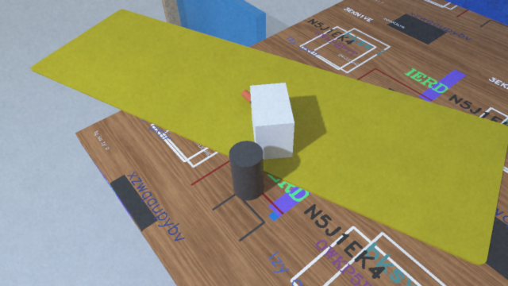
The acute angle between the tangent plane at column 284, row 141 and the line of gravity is 0 degrees.
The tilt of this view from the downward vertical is 42 degrees.
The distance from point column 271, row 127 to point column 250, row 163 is 6 centimeters.
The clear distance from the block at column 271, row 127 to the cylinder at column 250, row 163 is 2 centimeters.
